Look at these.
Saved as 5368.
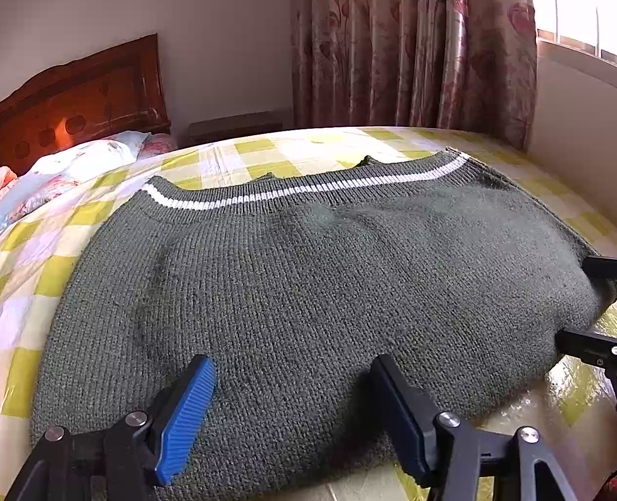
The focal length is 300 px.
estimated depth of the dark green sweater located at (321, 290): 15.5 cm.
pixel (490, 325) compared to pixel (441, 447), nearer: Pixel (441, 447).
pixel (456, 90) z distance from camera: 55.8 cm.
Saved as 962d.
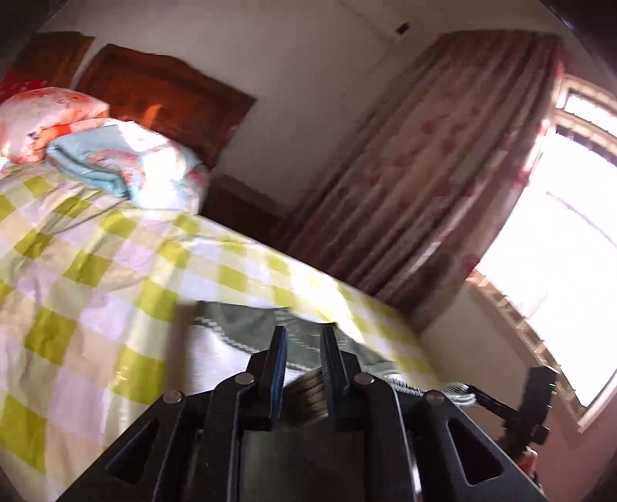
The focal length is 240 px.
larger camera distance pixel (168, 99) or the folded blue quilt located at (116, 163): Pixel (168, 99).
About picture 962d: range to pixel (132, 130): 78.5 cm.
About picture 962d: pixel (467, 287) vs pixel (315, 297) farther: Pixel (467, 287).
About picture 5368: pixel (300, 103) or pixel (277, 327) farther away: Pixel (300, 103).
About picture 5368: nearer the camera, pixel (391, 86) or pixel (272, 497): Pixel (272, 497).
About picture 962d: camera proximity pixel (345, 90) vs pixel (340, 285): Pixel (340, 285).
